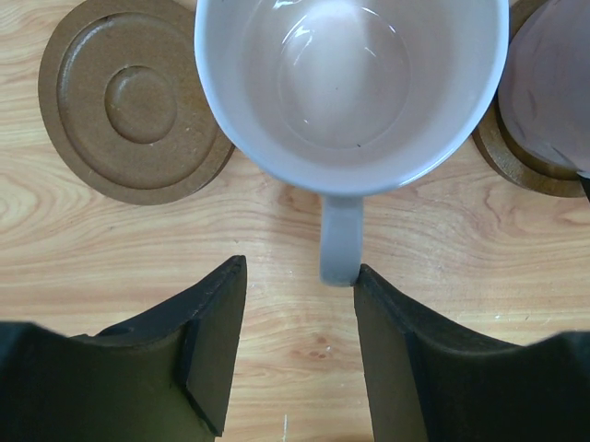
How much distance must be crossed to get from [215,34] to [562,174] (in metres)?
0.182

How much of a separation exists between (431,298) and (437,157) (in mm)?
138

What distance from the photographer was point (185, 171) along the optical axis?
0.200 meters

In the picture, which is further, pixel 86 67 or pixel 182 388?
pixel 86 67

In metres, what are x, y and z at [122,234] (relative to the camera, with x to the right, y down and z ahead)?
(-0.110, 0.006, 0.220)

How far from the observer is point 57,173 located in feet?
0.701

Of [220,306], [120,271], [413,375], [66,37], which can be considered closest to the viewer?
[413,375]

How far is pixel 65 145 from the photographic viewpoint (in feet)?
0.650

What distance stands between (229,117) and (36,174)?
175 mm

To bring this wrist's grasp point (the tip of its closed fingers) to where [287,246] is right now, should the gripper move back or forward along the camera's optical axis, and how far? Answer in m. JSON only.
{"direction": "forward", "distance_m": 0.066}

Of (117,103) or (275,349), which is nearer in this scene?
(117,103)

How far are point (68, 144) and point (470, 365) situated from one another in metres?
0.223

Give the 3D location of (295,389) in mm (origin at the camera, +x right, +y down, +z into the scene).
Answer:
(-4, 109, 238)

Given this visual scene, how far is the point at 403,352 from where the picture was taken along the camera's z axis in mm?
76

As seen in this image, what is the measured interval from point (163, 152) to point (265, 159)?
0.114 meters

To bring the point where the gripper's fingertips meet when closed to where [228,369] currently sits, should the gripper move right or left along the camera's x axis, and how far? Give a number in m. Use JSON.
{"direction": "left", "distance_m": 0.023}

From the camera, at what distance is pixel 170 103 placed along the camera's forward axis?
0.193 metres

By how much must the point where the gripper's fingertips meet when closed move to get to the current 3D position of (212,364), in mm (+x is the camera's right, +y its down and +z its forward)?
(-23, 19, -53)

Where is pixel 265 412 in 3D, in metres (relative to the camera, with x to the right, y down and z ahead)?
(-0.024, 0.128, 0.243)

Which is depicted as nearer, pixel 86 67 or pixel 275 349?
pixel 86 67

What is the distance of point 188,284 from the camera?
225 mm

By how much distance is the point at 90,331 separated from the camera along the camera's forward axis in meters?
0.238

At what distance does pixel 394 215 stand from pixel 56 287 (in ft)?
0.717

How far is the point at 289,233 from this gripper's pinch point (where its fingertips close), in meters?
0.066

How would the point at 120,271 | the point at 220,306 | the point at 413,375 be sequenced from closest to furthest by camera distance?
the point at 413,375 < the point at 220,306 < the point at 120,271

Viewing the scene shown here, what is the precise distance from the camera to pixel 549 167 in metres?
0.183

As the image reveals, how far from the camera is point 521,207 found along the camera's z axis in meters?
0.201
